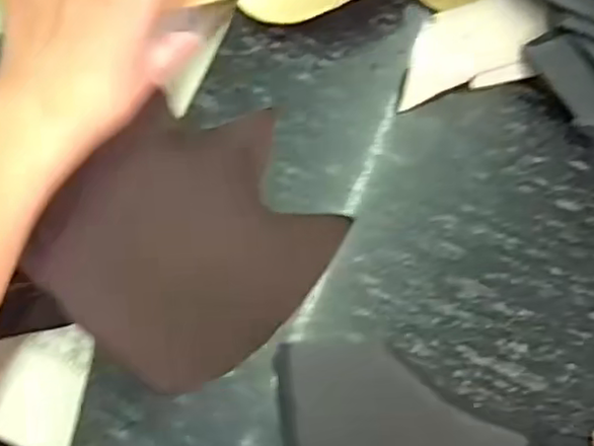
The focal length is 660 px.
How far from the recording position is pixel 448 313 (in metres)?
0.36

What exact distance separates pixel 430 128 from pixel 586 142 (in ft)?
0.30

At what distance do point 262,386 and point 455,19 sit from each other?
244 mm

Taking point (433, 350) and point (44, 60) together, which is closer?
point (44, 60)

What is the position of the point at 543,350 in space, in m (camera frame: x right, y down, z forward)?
(0.133, 0.070, 0.359)

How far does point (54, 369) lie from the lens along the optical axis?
34.4 centimetres

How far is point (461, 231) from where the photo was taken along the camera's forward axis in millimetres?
384

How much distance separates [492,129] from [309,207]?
0.12 m

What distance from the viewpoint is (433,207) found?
0.39 m

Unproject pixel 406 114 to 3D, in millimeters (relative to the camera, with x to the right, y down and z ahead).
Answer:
(63, -62, 402)

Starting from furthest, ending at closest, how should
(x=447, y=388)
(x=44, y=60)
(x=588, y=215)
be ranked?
1. (x=588, y=215)
2. (x=447, y=388)
3. (x=44, y=60)

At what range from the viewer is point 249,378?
0.34 meters

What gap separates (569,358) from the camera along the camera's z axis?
358 mm

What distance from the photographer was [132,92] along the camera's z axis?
335 millimetres

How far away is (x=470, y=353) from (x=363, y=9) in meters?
0.22

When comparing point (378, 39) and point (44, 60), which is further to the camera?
point (378, 39)

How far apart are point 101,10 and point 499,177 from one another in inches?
9.30

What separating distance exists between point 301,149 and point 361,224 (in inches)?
2.24

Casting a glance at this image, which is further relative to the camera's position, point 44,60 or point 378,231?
point 378,231

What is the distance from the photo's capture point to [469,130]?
0.41 metres

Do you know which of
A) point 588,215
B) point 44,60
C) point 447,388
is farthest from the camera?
point 588,215

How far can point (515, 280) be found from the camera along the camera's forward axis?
1.216 feet

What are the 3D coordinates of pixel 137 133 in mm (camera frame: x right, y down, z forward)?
(-94, -51, 387)
